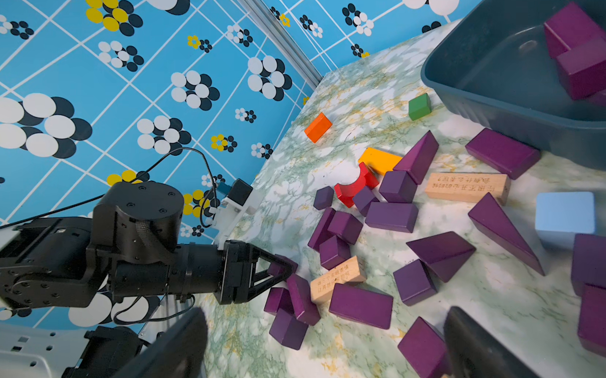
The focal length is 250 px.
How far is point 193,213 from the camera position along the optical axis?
72.3cm

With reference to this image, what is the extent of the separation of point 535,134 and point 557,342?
146 millimetres

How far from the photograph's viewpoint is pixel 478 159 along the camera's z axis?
251 mm

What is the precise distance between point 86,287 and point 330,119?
1.604ft

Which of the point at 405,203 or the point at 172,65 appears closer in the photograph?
the point at 405,203

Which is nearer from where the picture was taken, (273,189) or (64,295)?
(64,295)

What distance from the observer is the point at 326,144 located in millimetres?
516

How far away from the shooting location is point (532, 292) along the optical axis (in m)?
0.17

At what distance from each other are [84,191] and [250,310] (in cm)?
49.6

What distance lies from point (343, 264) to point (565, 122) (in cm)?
22.8

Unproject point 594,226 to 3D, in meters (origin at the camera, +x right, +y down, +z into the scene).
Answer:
(0.188, 0.023, 0.146)

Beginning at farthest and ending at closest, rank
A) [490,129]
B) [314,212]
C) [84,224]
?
1. [314,212]
2. [84,224]
3. [490,129]

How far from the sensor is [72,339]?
0.39 m

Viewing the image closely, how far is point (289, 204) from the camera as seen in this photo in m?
0.49

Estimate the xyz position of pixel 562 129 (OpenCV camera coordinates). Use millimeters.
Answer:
(183, -39, 160)

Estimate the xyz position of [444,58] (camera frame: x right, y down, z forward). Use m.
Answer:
(0.189, -0.162, 0.310)

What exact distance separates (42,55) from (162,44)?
22.6cm

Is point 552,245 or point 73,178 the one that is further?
point 73,178

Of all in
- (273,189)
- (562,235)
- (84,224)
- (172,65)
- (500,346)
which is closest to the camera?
(500,346)

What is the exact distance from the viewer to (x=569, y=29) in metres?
0.22

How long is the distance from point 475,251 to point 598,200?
91 millimetres

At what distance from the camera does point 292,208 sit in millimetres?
473

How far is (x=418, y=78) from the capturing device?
40.9cm
